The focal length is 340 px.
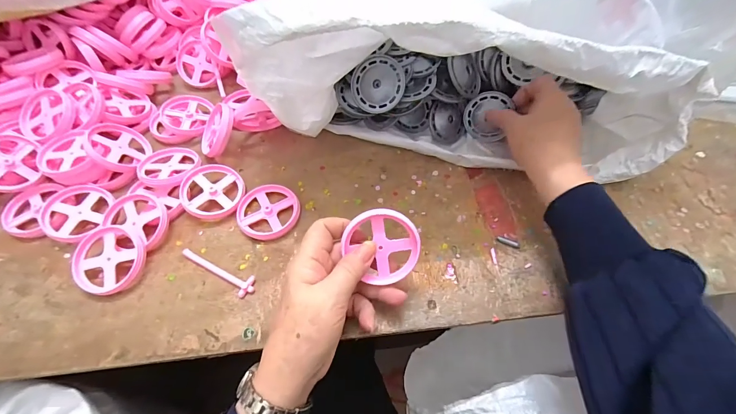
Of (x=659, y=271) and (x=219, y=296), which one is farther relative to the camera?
(x=219, y=296)

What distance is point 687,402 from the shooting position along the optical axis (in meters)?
0.195

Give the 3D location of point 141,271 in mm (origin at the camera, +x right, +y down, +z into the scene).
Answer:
(-221, 63, 329)

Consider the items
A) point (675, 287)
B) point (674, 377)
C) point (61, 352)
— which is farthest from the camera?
point (61, 352)

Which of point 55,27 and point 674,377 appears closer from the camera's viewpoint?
point 674,377

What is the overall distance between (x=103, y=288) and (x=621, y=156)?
0.535m

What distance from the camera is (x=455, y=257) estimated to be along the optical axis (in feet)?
1.096

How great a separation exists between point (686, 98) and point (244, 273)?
450mm

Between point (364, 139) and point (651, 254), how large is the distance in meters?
0.298

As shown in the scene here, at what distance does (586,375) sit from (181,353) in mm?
319

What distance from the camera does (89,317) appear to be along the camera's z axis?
306mm

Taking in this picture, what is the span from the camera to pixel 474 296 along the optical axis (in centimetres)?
31.2

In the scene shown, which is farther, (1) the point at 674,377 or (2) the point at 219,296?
(2) the point at 219,296

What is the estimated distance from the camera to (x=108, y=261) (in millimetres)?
320

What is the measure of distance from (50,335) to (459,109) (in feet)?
1.535

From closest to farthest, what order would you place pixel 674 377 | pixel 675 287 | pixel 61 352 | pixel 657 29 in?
pixel 674 377
pixel 675 287
pixel 61 352
pixel 657 29

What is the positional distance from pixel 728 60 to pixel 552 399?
1.170 ft

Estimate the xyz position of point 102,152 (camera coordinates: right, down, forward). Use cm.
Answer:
(-29.7, -6.2, 37.6)

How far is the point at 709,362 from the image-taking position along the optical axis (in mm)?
199

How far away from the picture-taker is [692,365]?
20.2 cm

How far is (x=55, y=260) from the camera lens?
339 mm

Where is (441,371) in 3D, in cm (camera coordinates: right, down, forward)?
(9.7, 21.8, 44.5)

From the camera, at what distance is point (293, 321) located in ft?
0.769
